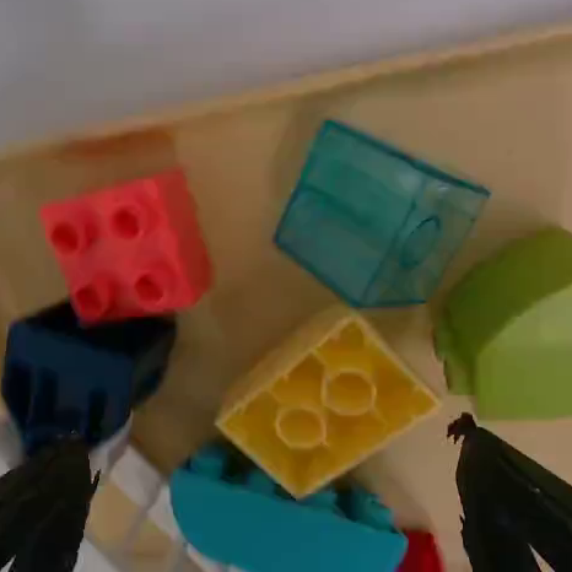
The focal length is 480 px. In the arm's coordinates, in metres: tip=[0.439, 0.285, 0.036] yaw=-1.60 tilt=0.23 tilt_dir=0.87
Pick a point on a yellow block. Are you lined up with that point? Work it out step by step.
Yellow block: pixel (329, 400)
Going straight down, the gripper lands at: (294, 385)
Gap right in the picture ≈ 0.009 m
Gap up in the picture ≈ -0.003 m
Picture right, in the arm's axes = (cos(yaw), sin(yaw)) = (cos(-1.60), sin(-1.60)) = (-0.029, -1.000)
Picture up, in the arm's axes = (-sin(yaw), cos(yaw)) = (1.000, -0.029)
Move = gap right × picture right + gap up × picture up = 0.009 × (-0.029, -1.000) + (-0.003) × (1.000, -0.029) = (-0.003, -0.009) m
Target = tip + move = (0.439, 0.285) + (-0.003, -0.009) = (0.436, 0.276) m
Distance to move = √((-0.003)² + (-0.009)²) = 0.009 m
Lined up (within 0.02 m)? 0.009 < 0.02, so yes
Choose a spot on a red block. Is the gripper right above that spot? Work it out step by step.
Red block: pixel (129, 244)
Going straight down, the gripper lands at: (294, 385)
Gap right in the picture ≈ -0.042 m
Gap up in the picture ≈ 0.034 m
Picture right, in the arm's axes = (cos(yaw), sin(yaw)) = (cos(-1.60), sin(-1.60)) = (-0.029, -1.000)
Picture up, in the arm's axes = (-sin(yaw), cos(yaw)) = (1.000, -0.029)
Move = gap right × picture right + gap up × picture up = -0.042 × (-0.029, -1.000) + 0.034 × (1.000, -0.029) = (0.035, 0.041) m
Target = tip + move = (0.439, 0.285) + (0.035, 0.041) = (0.474, 0.326) m
Distance to move = √(0.035² + 0.041²) = 0.054 m
Lined up (within 0.02 m)? 0.054 ≥ 0.02, so no
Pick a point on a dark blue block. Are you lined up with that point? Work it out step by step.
Dark blue block: pixel (71, 376)
Going straight down, the gripper lands at: (294, 385)
Gap right in the picture ≈ -0.055 m
Gap up in the picture ≈ 0.002 m
Picture right, in the arm's axes = (cos(yaw), sin(yaw)) = (cos(-1.60), sin(-1.60)) = (-0.029, -1.000)
Picture up, in the arm's axes = (-sin(yaw), cos(yaw)) = (1.000, -0.029)
Move = gap right × picture right + gap up × picture up = -0.055 × (-0.029, -1.000) + 0.002 × (1.000, -0.029) = (0.004, 0.055) m
Target = tip + move = (0.439, 0.285) + (0.004, 0.055) = (0.443, 0.340) m
Distance to move = √(0.004² + 0.055²) = 0.055 m
Lined up (within 0.02 m)? 0.055 ≥ 0.02, so no
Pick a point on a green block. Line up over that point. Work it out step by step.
Green block: pixel (544, 328)
Going straight down, the gripper lands at: (294, 385)
Gap right in the picture ≈ 0.053 m
Gap up in the picture ≈ 0.022 m
Picture right, in the arm's axes = (cos(yaw), sin(yaw)) = (cos(-1.60), sin(-1.60)) = (-0.029, -1.000)
Picture up, in the arm's axes = (-sin(yaw), cos(yaw)) = (1.000, -0.029)
Move = gap right × picture right + gap up × picture up = 0.053 × (-0.029, -1.000) + 0.022 × (1.000, -0.029) = (0.020, -0.054) m
Target = tip + move = (0.439, 0.285) + (0.020, -0.054) = (0.459, 0.231) m
Distance to move = √(0.020² + (-0.054)²) = 0.058 m
Lined up before the move (within 0.02 m)? 0.058 ≥ 0.02, so no
